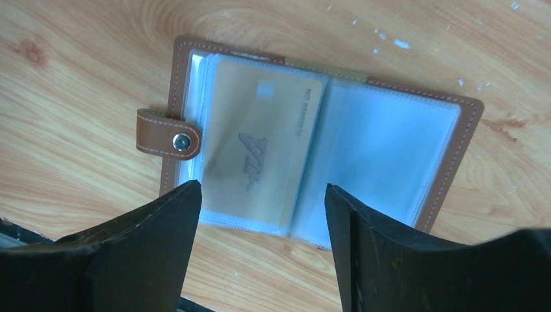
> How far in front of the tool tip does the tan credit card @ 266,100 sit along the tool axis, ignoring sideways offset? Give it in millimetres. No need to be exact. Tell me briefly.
Around 31 mm forward.
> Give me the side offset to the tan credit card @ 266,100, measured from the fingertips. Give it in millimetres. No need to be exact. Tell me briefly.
About 3 mm right.
